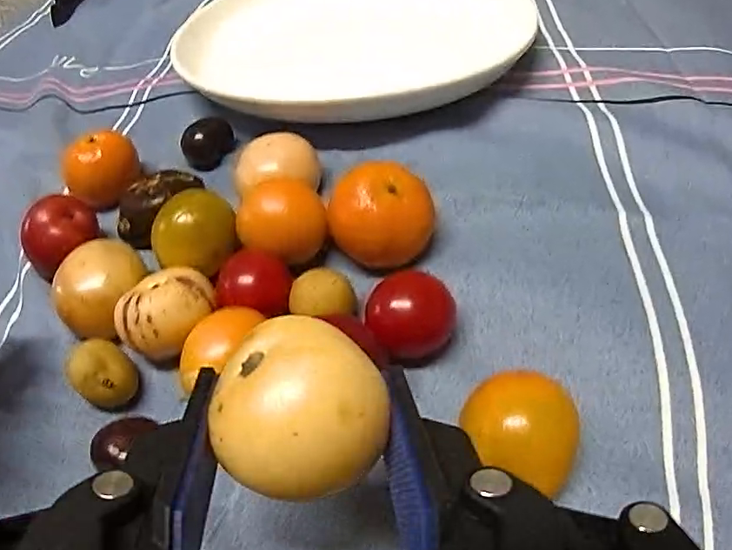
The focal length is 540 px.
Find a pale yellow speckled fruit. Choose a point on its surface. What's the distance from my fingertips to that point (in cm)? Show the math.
Where the fingertips would meet: pixel (309, 395), depth ≈ 12.9 cm
Pale yellow speckled fruit: pixel (299, 403), depth ≈ 9.3 cm
Ahead = object depth - fingertip depth = 9.3 - 12.9 = -3.6 cm
Right of the fingertips ≈ -0.2 cm
Down from the fingertips ≈ -0.9 cm
Distance = sqrt(ahead^2 + right^2 + down^2) = sqrt((-3.6)^2 + (-0.2)^2 + (-0.9)^2) = 3.7 cm
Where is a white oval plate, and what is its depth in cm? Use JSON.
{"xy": [356, 38], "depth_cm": 37.7}
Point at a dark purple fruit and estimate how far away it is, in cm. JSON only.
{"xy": [110, 439], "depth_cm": 16.4}
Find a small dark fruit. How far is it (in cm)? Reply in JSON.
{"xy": [207, 140], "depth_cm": 29.7}
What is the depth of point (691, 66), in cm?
28.0
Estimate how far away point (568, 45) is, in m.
0.32
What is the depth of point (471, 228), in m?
0.23
